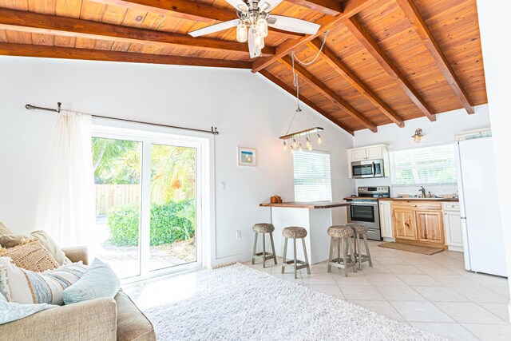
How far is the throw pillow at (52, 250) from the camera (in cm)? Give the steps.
Endpoints: (35, 230), (67, 263)
Real size: about 38.3 cm
Size in pixels = sqrt((67 - 35)^2 + (263 - 230)^2) = 46 px
Focal length: about 260 px
Distance = focal length * real size / size in pixels = 260 * 38.3 / 46 = 216.5 cm
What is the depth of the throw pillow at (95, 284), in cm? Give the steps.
Endpoints: (105, 262), (65, 304)
Real size: about 33.4 cm
Size in pixels = sqrt((105 - 65)^2 + (304 - 262)^2) = 58 px
Distance = focal length * real size / size in pixels = 260 * 33.4 / 58 = 149.7 cm
